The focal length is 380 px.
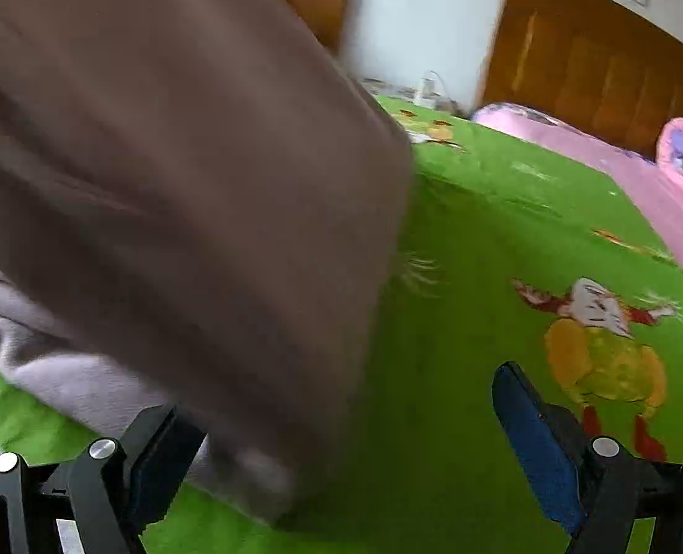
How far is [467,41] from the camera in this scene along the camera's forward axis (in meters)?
1.292

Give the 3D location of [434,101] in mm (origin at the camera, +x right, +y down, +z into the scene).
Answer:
(341, -654, 1289)

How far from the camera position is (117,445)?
0.224 ft

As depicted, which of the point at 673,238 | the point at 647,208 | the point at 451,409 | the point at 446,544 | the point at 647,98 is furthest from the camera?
the point at 647,98

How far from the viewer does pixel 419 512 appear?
113 mm

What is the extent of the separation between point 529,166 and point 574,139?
857mm

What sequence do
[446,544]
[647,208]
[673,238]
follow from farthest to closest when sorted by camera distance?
[647,208], [673,238], [446,544]

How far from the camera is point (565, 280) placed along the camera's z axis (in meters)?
0.230

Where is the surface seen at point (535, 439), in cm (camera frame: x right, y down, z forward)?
(4.8, 4.1, 8.1)

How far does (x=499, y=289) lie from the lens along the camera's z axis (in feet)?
0.697

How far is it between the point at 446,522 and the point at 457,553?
13 millimetres

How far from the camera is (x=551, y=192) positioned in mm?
348

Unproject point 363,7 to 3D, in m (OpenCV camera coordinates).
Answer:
(0.077, -1.116, 1.303)

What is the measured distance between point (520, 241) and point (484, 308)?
92mm

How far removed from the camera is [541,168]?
403 millimetres

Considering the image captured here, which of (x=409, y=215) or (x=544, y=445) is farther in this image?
(x=409, y=215)

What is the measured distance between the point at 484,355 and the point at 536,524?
8.5 cm

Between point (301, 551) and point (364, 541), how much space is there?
0.068ft

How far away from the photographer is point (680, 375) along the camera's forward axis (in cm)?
17.3

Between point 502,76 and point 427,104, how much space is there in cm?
34.4

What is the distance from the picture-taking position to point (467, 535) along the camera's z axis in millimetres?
106

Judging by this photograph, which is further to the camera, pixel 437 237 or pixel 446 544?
pixel 437 237

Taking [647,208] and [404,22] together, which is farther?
[404,22]
